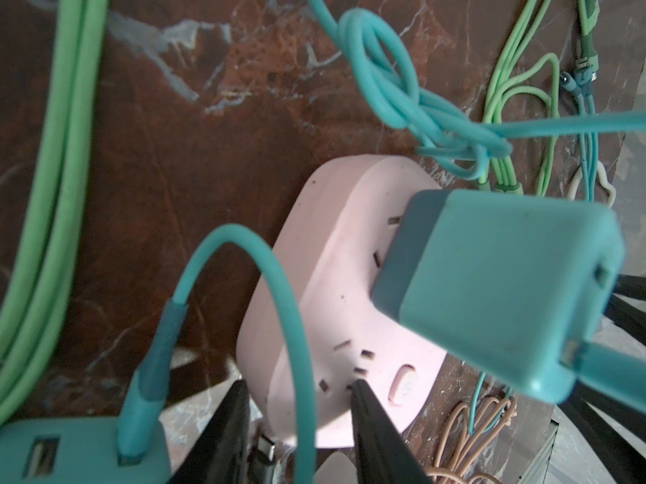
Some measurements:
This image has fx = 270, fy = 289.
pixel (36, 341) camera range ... 6cm
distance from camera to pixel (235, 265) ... 9cm
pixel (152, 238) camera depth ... 8cm
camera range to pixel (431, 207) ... 8cm
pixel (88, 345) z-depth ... 7cm
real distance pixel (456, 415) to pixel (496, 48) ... 25cm
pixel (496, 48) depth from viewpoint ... 16cm
